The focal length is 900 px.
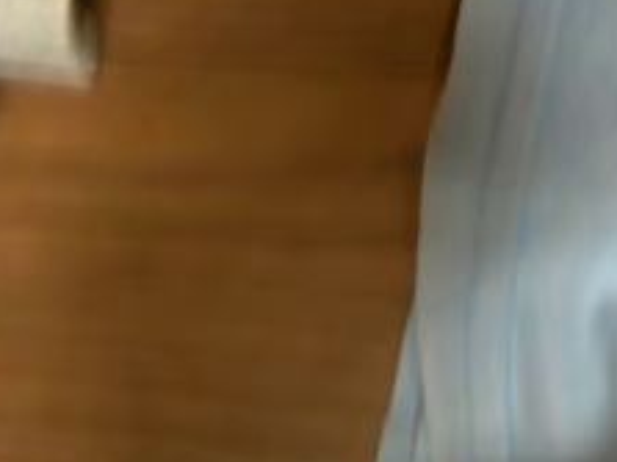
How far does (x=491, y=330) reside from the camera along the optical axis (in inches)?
5.73

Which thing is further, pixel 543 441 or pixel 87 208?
pixel 87 208

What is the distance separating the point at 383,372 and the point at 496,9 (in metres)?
0.06

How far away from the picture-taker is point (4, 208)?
0.17 meters

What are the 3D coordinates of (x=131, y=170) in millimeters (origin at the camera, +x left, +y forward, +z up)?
(28, 162, 10)

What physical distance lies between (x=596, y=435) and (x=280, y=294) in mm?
58

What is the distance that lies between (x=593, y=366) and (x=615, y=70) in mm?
48

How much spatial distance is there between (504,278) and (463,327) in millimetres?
11

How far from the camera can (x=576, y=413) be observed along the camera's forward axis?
0.14 meters

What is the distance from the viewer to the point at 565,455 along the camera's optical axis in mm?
144

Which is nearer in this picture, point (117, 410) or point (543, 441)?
point (543, 441)

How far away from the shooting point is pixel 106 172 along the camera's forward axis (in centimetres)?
16.3

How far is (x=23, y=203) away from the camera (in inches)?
6.66

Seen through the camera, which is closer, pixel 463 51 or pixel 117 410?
pixel 463 51

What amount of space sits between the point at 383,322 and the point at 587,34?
5.8 cm

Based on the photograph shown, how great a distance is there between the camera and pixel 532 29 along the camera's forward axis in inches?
5.39

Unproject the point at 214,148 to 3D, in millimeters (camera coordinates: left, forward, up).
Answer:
(15, 157, 14)

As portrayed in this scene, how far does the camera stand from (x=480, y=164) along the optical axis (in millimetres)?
142

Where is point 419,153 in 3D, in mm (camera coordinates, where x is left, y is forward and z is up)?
(-18, 146, 12)

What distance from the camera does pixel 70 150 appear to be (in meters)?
0.17
